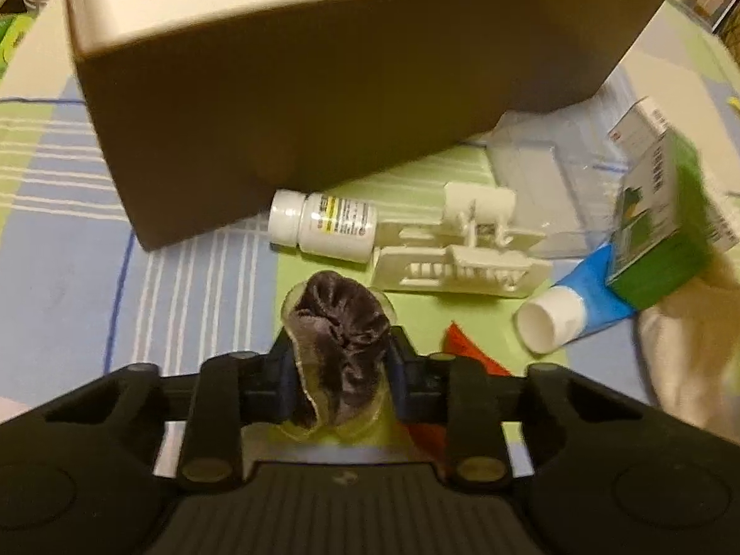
- Suppose the picture is rotated 270 degrees clockwise. Is the green carton @ column 659, row 238 then in the top or bottom half?
- top
- Would a small pan to the left move the green carton @ column 659, row 238 closer to the edge of the picture?
- yes
